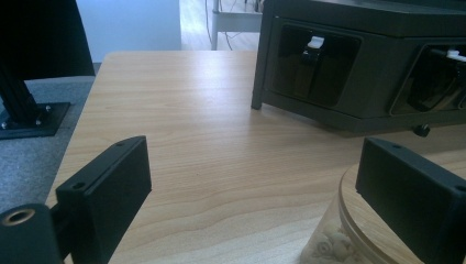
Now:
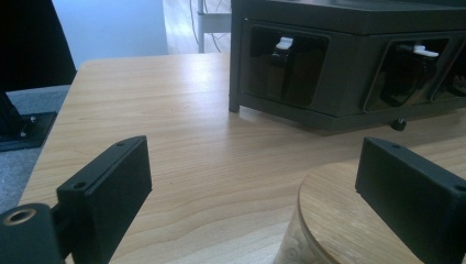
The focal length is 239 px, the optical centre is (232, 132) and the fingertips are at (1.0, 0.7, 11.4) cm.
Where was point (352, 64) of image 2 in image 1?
[383, 66]
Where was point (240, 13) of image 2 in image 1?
[271, 11]
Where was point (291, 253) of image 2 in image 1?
[324, 247]
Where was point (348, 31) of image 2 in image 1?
[383, 33]
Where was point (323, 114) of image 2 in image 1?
[348, 116]
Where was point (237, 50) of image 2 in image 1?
[266, 47]
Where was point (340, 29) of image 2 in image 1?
[373, 30]
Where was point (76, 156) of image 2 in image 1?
[104, 143]
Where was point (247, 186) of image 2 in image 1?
[272, 182]
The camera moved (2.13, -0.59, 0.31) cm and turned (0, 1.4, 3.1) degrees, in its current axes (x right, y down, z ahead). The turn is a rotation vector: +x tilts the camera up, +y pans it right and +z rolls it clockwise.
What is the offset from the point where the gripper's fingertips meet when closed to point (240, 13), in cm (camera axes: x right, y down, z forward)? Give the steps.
Same point in image 1: (271, 11)
Lens distortion: small, but the shift is too small to rely on once the turn is undone
Estimated depth ~ 25.7 cm
Right of the camera = (x - centre x) * depth / focal length = (240 - 232) * 25.7 / 239 = 0.9 cm
Down from the camera = (y - centre y) * depth / focal length = (13 - 132) * 25.7 / 239 = -12.8 cm
Offset = (right, down, depth) - fingertips = (0.9, -12.8, 25.7) - (1.0, 0.7, 11.4) = (-0.1, -13.5, 14.3) cm
Would the fingertips close on that exact spot? no
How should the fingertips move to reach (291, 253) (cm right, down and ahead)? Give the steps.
Same point in image 1: (324, 247)
Lens distortion: small
Corrected for the turn = (324, 247) rotated by (0, -1.4, -3.1) degrees = (323, 241)
Shift in x = 323 - 291 = 32 px
Pixels from centre = 323 - 232 = 91 px
Depth = (focal length * move right - pixels from centre * move ahead) / shift = (239 * 2.13 - 91 * 0.31) / 32 = (509.07 - 28.21) / 32 = 480.86 / 32 = 15.0 cm
Right of the camera = (x - centre x) * depth / focal length = (291 - 232) * 15.0 / 239 = 3.7 cm
Down from the camera = (y - centre y) * depth / focal length = (253 - 132) * 15.0 / 239 = 7.6 cm
Offset = (right, down, depth) - fingertips = (3.7, 7.6, 15.0) - (1.0, 0.7, 11.4) = (2.7, 6.9, 3.6) cm
Would the fingertips close on that exact spot? no
